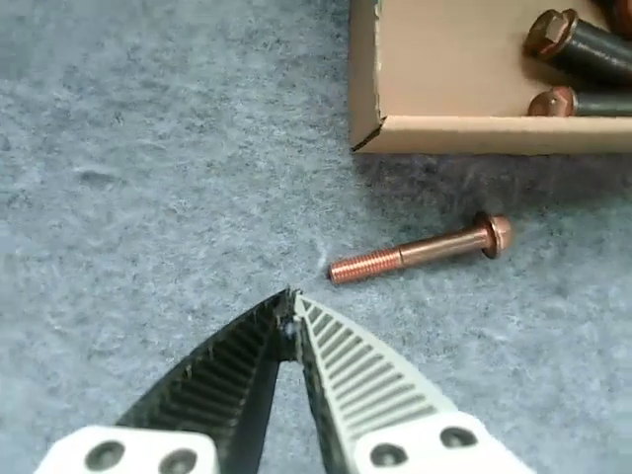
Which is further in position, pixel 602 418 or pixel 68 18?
pixel 602 418

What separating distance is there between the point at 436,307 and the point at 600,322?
2.89 inches

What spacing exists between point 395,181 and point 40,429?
175mm

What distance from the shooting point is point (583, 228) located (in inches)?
7.62

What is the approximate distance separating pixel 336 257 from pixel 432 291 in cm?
4.3

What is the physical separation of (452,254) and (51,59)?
177mm

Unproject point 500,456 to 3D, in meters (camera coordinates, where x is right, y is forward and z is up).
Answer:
(0.029, 0.072, -0.035)

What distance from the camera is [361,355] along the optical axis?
0.102 meters

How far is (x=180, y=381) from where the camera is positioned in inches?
3.66

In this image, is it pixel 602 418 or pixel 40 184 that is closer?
pixel 40 184

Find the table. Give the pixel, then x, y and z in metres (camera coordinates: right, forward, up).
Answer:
[149,148], at (-0.066, 0.178, 0.035)

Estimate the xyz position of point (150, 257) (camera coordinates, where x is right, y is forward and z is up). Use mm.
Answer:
(-67, 179, -8)

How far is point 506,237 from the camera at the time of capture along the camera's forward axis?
7.06 inches

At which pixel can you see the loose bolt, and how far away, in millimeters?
[420,248], 181 millimeters

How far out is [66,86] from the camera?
175mm

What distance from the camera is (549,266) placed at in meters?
0.193

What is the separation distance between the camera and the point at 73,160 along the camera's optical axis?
0.578 ft

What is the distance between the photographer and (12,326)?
0.577 ft
